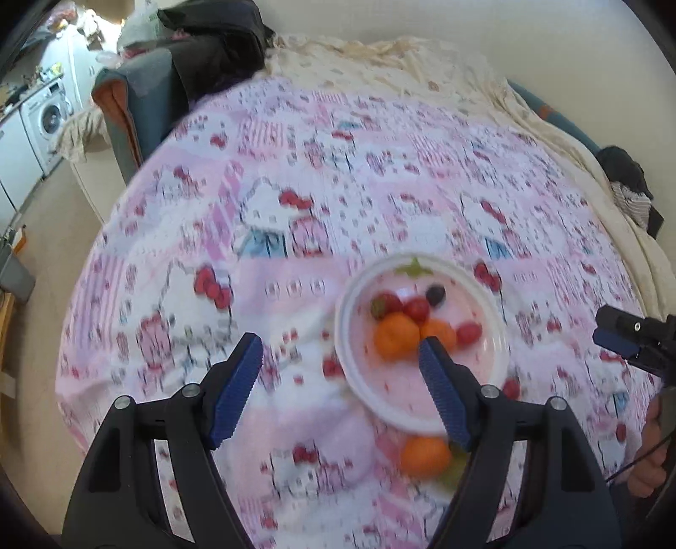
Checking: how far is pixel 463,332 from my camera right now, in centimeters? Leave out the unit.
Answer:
25.1
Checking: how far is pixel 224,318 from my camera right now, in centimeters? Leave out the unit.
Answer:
21.9
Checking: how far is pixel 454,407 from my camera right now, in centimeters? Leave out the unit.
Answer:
7.0
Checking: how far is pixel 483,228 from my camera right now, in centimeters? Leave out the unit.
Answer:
35.7
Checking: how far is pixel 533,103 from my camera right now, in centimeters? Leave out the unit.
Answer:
78.7
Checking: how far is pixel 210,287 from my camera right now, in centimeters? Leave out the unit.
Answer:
22.3
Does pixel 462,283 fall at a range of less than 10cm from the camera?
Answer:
no
